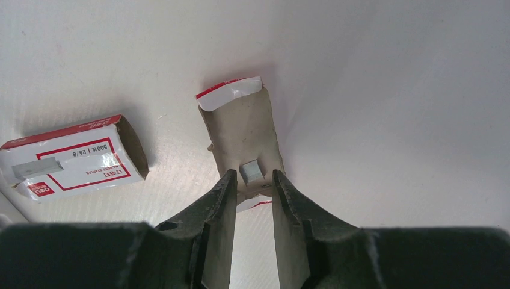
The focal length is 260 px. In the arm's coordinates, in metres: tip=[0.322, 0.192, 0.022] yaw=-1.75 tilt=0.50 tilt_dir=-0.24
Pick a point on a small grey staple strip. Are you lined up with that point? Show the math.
Small grey staple strip: at (252, 172)
Where the gripper would land: (253, 169)
Error right in the picture ≈ -0.001 m
Error up in the picture ≈ -0.002 m
Picture right, in the arm's axes = (cos(yaw), sin(yaw)) = (cos(-1.75), sin(-1.75)) = (-0.178, -0.984)
Picture up, in the arm's axes = (-sin(yaw), cos(yaw)) = (0.984, -0.178)
Move = error right × picture right + error up × picture up = -0.001 × (-0.178, -0.984) + (-0.002) × (0.984, -0.178) = (-0.002, 0.001) m
New position = tip + move = (0.322, 0.192) + (-0.002, 0.001) = (0.320, 0.193) m
Length of the move = √((-0.002)² + 0.001²) = 0.002 m
Lined up (within 0.02 m)? 0.002 < 0.02, so yes
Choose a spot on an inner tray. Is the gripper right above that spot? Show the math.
Inner tray: at (244, 135)
Where the gripper would land: (253, 169)
Error right in the picture ≈ -0.005 m
Error up in the picture ≈ 0.020 m
Picture right, in the arm's axes = (cos(yaw), sin(yaw)) = (cos(-1.75), sin(-1.75)) = (-0.178, -0.984)
Picture up, in the arm's axes = (-sin(yaw), cos(yaw)) = (0.984, -0.178)
Move = error right × picture right + error up × picture up = -0.005 × (-0.178, -0.984) + 0.020 × (0.984, -0.178) = (0.021, 0.001) m
New position = tip + move = (0.322, 0.192) + (0.021, 0.001) = (0.343, 0.193) m
Length of the move = √(0.021² + 0.001²) = 0.021 m
Lined up (within 0.02 m)? 0.021 ≥ 0.02, so no
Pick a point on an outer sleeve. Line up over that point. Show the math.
Outer sleeve: at (72, 158)
Where the gripper would land: (253, 169)
Error right in the picture ≈ -0.098 m
Error up in the picture ≈ 0.013 m
Picture right, in the arm's axes = (cos(yaw), sin(yaw)) = (cos(-1.75), sin(-1.75)) = (-0.178, -0.984)
Picture up, in the arm's axes = (-sin(yaw), cos(yaw)) = (0.984, -0.178)
Move = error right × picture right + error up × picture up = -0.098 × (-0.178, -0.984) + 0.013 × (0.984, -0.178) = (0.030, 0.094) m
New position = tip + move = (0.322, 0.192) + (0.030, 0.094) = (0.352, 0.286) m
Length of the move = √(0.030² + 0.094²) = 0.099 m
Lined up before moving (within 0.02 m)? 0.099 ≥ 0.02, so no
